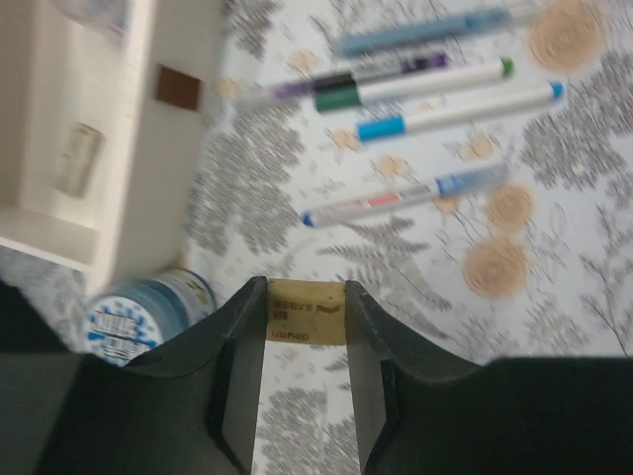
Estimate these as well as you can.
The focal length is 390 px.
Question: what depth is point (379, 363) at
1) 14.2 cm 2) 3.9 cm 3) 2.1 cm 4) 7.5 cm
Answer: 4)

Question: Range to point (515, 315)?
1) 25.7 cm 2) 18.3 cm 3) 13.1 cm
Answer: 1)

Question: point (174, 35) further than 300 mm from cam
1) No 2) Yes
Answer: 1)

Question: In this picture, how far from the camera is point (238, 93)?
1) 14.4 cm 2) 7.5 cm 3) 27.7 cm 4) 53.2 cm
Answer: 3)

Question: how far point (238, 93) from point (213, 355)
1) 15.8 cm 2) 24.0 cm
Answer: 2)

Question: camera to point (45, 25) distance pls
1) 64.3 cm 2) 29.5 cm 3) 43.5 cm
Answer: 2)

